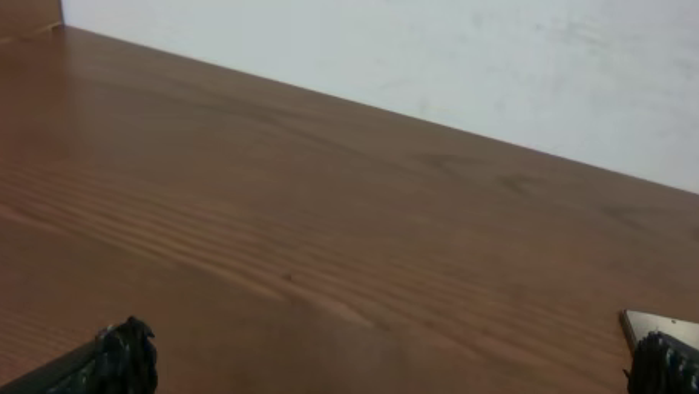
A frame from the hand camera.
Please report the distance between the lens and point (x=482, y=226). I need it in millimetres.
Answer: ~431mm
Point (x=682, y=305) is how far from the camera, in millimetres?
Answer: ~377mm
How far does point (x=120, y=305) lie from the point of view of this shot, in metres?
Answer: ~0.311m
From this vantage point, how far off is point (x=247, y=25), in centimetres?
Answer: ~61.5cm
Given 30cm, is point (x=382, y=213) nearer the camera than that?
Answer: no
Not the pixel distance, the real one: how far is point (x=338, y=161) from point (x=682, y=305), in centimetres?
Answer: ~32.3cm
